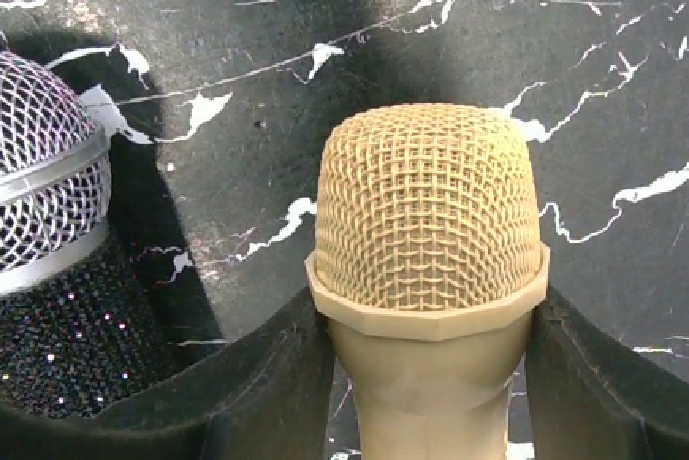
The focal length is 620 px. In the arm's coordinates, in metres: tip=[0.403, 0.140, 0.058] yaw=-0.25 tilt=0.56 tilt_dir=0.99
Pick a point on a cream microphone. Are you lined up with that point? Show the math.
Cream microphone: pixel (428, 264)
Where the gripper would land: (431, 293)
Gap right in the picture ≈ -0.007 m
Gap up in the picture ≈ 0.022 m
Picture right, in the arm's axes = (cos(yaw), sin(yaw)) = (cos(-0.25), sin(-0.25)) = (0.969, -0.247)
Picture up, in the arm's axes = (-sin(yaw), cos(yaw)) = (0.247, 0.969)
Move = gap right × picture right + gap up × picture up = -0.007 × (0.969, -0.247) + 0.022 × (0.247, 0.969) = (-0.001, 0.023) m
New position = tip + move = (0.403, 0.140) + (-0.001, 0.023) = (0.402, 0.163) m
Length of the move = √((-0.001)² + 0.023²) = 0.023 m
Lined up (within 0.02 m)? 0.023 ≥ 0.02, so no
